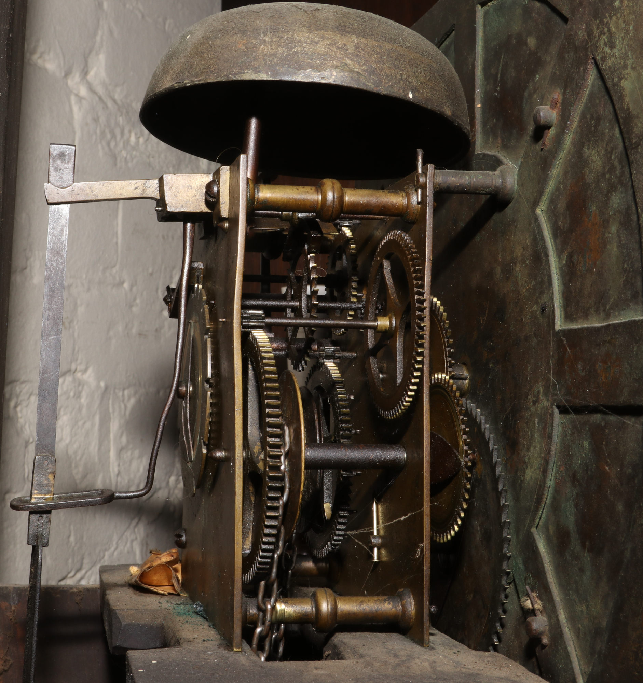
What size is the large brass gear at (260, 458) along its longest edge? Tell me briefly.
around 8.3 cm
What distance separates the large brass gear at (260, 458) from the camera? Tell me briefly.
About 40.8 cm from the camera.
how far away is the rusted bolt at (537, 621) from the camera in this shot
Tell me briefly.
40.0 cm from the camera.
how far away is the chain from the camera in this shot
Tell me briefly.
About 38.4 cm.
